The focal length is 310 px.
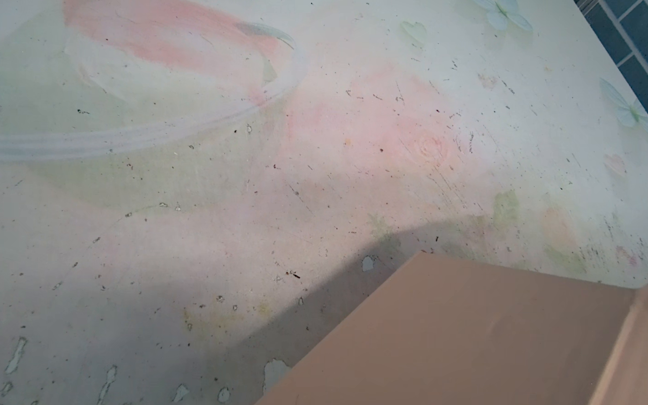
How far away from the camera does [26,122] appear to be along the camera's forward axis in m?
0.199

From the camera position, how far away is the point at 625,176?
16.18 inches

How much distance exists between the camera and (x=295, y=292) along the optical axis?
0.667ft

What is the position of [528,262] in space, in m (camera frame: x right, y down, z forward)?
(0.191, 0.054, 0.288)

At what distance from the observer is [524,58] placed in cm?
45.5

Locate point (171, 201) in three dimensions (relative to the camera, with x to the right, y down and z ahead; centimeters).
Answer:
(-10.2, 0.1, 20.5)

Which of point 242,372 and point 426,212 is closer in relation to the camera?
point 242,372

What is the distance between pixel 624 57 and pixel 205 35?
74.2 centimetres

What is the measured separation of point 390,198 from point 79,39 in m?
0.262

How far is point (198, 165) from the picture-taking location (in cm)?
22.3

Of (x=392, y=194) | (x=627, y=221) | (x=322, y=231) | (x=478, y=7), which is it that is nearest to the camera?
(x=322, y=231)

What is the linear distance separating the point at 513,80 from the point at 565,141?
3.73 inches

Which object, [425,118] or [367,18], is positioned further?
[367,18]

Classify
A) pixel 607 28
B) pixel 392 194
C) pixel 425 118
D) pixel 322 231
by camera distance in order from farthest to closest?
pixel 607 28 > pixel 425 118 > pixel 392 194 > pixel 322 231

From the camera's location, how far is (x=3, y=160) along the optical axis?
0.184 meters

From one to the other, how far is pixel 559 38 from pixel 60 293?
2.239ft

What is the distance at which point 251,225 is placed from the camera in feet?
0.705

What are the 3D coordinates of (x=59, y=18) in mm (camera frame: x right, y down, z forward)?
(-195, -125, 241)

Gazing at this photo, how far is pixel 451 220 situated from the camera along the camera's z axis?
27.8cm

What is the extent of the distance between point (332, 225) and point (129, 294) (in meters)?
0.140

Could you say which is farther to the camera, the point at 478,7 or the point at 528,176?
the point at 478,7

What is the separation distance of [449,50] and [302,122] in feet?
0.770

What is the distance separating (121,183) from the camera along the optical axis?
7.88 inches
